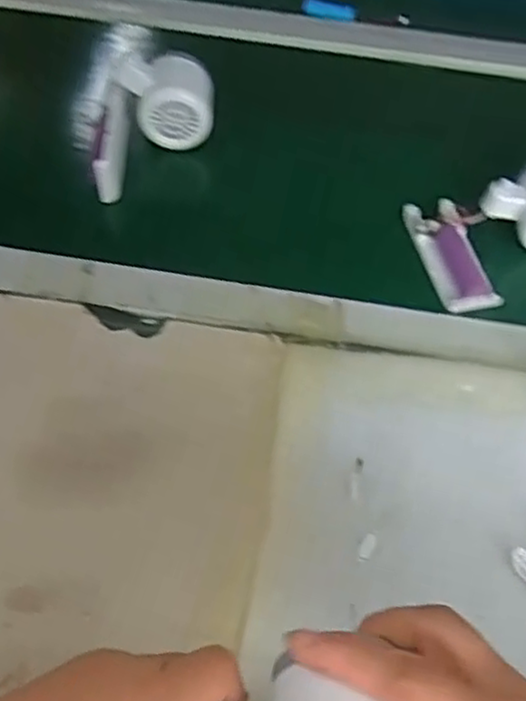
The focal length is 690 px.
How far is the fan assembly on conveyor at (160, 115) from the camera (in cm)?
55.0
